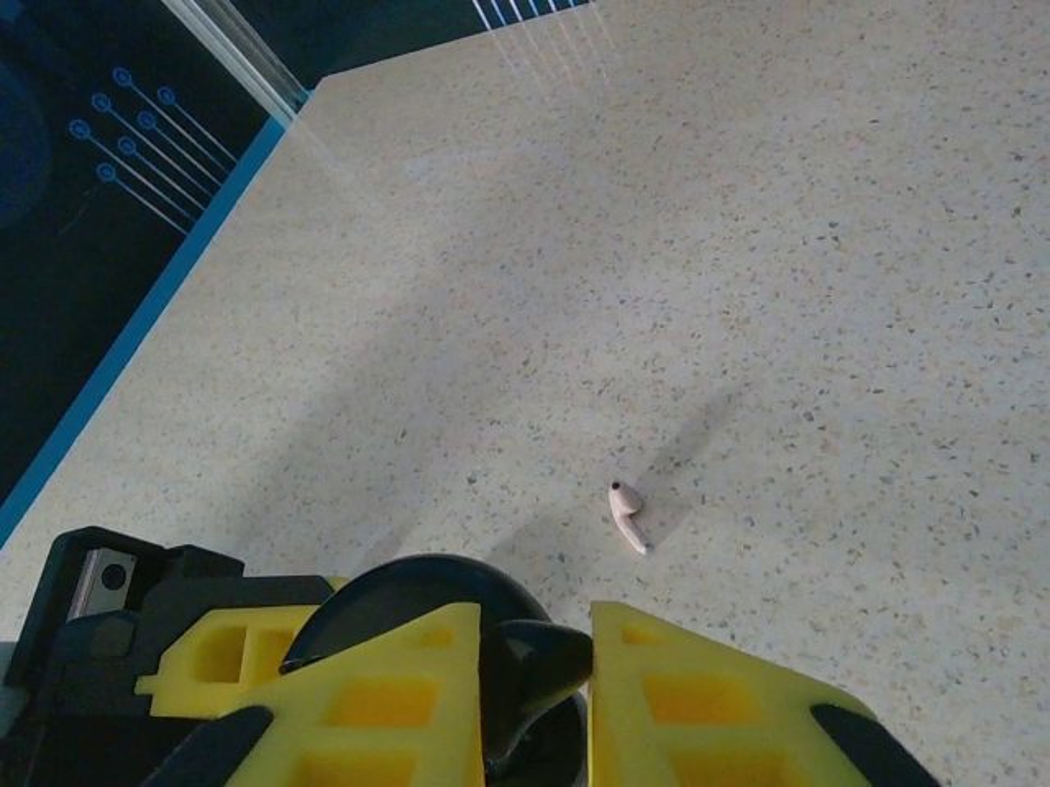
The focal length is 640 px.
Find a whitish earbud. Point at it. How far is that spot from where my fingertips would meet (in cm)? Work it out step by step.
Where the fingertips would meet: at (537, 638), depth ~ 9.3 cm
Whitish earbud: at (625, 500), depth ~ 27.8 cm
Ahead = object depth - fingertip depth = 27.8 - 9.3 = 18.5 cm
Right of the fingertips ~ 4.1 cm
Down from the fingertips ~ 0.9 cm
Straight-line distance = sqrt(ahead**2 + right**2 + down**2) = sqrt(18.5**2 + 4.1**2 + 0.9**2) = 19.0 cm
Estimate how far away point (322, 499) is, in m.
0.388
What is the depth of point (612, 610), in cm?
8.7
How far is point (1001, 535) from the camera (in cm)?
21.7
